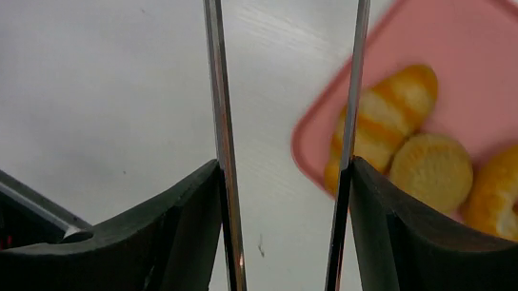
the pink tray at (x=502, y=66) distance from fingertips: 238mm
